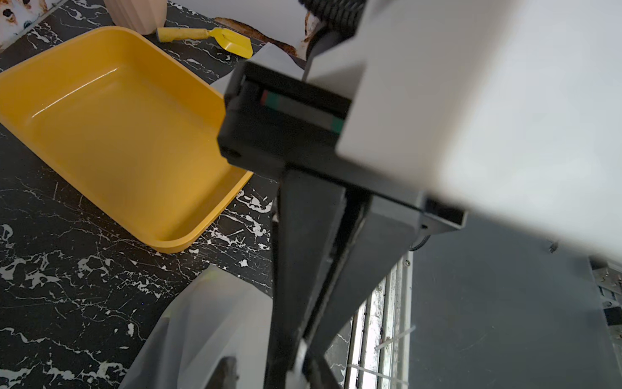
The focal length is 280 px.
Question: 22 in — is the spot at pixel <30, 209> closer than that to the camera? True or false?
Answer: true

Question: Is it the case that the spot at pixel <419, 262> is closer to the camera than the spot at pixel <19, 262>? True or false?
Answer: false

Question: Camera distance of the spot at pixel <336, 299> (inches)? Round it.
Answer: 3

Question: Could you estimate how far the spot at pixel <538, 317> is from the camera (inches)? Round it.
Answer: 22

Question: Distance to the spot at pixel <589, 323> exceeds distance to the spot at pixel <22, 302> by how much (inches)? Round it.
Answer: 12

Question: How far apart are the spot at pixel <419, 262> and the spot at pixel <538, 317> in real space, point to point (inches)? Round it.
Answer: 9

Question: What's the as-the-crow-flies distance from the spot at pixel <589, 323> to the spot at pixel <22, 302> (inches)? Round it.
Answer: 36

